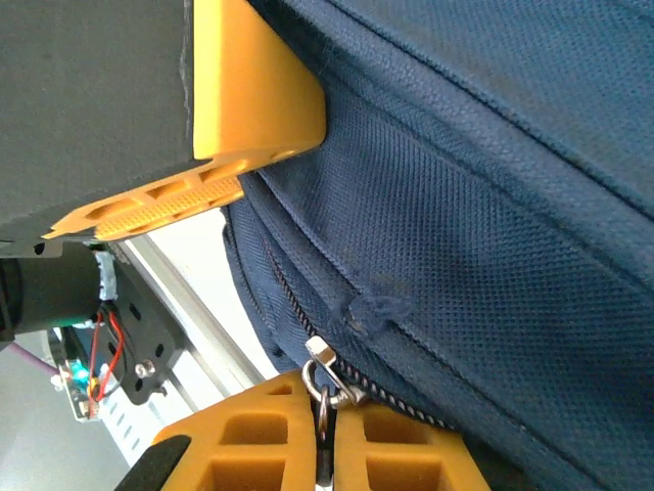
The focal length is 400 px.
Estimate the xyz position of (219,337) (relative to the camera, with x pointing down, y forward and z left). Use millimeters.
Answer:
(59, 256, 70)

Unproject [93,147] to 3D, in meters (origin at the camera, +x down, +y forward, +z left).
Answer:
(-0.015, 0.060, 0.036)

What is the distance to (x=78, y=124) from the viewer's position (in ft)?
0.197

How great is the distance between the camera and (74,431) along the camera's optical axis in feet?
1.098

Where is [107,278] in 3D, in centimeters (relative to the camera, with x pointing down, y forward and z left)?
(2.5, 29.3, 16.3)

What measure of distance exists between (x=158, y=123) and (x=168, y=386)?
264 mm

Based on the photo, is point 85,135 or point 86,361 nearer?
point 85,135

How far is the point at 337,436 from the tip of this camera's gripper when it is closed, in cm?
3.1

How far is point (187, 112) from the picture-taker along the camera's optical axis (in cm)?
6.2

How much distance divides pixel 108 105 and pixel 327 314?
1.97 inches

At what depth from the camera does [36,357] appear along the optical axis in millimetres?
354

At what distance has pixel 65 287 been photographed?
274 mm

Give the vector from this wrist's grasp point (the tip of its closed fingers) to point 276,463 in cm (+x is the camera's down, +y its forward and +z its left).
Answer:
(-0.3, -3.5, 0.9)

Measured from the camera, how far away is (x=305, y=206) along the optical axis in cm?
8.2

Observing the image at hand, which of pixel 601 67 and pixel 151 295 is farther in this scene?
pixel 151 295

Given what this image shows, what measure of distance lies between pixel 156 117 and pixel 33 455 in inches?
17.67

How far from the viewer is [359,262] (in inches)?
2.96

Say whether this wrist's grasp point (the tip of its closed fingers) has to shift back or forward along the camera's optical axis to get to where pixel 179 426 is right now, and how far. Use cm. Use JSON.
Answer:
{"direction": "back", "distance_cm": 2.7}

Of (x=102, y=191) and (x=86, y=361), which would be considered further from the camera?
(x=86, y=361)

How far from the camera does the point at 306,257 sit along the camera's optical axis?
79 mm

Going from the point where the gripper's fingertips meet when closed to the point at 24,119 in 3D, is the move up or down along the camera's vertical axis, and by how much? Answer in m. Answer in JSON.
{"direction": "up", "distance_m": 0.054}

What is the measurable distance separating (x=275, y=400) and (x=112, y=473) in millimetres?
318

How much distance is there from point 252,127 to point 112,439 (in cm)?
33.5

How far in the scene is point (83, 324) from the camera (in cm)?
30.2
